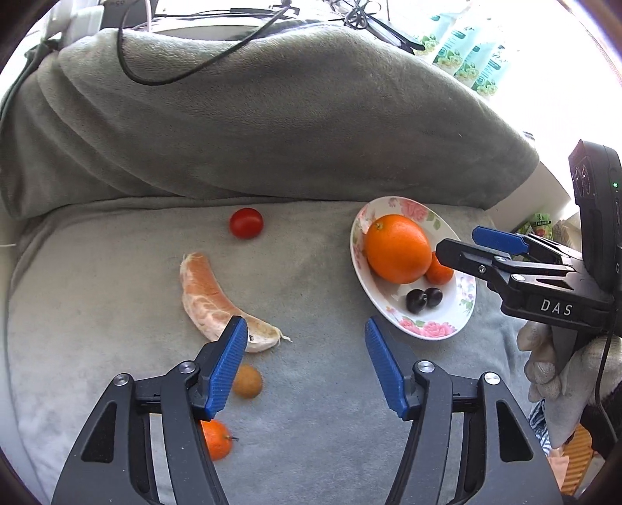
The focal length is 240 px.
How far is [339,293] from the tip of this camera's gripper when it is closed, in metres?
0.11

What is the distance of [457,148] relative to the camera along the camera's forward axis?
0.24m

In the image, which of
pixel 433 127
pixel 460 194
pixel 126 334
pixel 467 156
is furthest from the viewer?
pixel 460 194

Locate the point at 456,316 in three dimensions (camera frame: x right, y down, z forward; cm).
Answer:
(17.0, 6.5, 22.7)

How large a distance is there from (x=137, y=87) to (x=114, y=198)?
15.7cm

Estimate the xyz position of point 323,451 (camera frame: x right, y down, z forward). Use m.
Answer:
(0.014, 0.165, 0.154)

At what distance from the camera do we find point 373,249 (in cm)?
21.6

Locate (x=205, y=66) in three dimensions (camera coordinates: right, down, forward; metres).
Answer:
(-0.060, -0.114, 0.098)

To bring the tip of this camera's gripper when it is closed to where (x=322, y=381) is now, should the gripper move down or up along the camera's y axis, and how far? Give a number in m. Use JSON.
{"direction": "down", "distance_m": 0.072}

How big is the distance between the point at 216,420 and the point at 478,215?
1.705 feet

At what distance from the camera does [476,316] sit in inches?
10.38

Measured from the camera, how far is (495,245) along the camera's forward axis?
17.4cm

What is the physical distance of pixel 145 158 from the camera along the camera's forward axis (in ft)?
0.55

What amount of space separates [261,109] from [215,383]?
172 mm

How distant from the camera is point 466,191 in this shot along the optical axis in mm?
334

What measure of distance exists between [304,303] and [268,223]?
94 millimetres

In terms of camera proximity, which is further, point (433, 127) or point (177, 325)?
point (433, 127)

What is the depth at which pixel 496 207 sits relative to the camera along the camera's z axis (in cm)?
43.6

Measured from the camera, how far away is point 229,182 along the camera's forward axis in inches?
9.01

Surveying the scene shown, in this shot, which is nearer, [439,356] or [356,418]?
[356,418]

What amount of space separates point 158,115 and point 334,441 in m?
0.30

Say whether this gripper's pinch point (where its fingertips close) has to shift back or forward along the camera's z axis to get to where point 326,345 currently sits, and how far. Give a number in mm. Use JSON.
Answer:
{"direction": "forward", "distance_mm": 75}

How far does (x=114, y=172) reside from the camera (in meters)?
0.17

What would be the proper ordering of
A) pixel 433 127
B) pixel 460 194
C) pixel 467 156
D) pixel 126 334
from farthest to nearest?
pixel 460 194
pixel 467 156
pixel 433 127
pixel 126 334

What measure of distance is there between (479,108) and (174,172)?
342mm

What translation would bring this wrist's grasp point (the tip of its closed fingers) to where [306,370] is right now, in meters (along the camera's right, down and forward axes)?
(0.000, 0.062, 0.060)

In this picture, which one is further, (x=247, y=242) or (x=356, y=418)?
(x=247, y=242)
